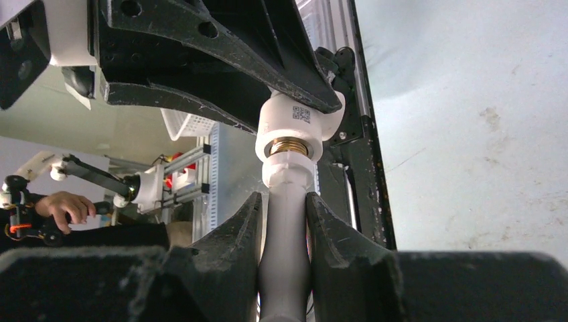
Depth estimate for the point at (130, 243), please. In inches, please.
37.3in.

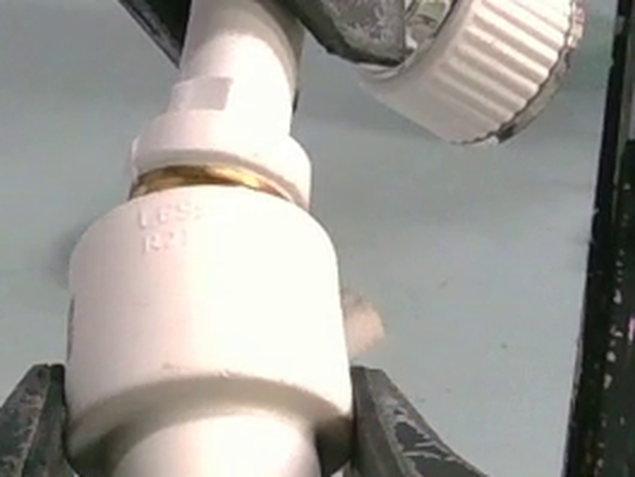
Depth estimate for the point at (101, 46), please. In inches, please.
25.1in.

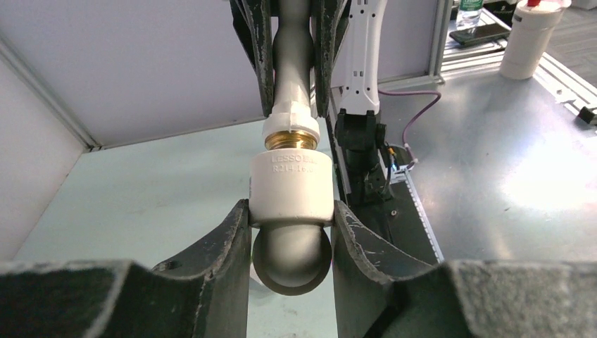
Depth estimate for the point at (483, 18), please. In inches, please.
38.3in.

